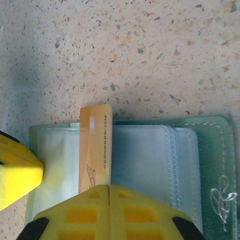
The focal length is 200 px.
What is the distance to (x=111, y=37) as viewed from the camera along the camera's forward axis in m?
0.12

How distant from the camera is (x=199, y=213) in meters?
0.09

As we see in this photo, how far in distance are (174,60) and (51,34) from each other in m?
0.12

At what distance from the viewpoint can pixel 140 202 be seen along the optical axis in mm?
73

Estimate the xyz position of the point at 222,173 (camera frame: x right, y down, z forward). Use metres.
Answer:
(0.043, 0.022, 0.086)

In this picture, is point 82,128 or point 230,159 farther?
point 82,128

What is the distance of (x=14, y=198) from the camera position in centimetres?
13.5

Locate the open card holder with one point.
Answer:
(213, 160)

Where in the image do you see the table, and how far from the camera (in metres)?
(147, 48), 0.109 metres

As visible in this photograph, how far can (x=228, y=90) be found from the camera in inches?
3.37

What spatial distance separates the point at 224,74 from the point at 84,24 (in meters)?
0.10

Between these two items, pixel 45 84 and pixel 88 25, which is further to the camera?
pixel 45 84

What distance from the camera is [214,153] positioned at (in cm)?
8.8

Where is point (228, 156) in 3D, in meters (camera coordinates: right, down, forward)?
(0.045, 0.015, 0.085)

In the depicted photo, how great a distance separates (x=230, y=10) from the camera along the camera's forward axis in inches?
3.36

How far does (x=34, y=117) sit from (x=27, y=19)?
0.324ft

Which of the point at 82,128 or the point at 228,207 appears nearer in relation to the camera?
the point at 228,207

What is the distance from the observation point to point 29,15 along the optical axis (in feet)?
0.62

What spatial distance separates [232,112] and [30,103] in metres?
0.16
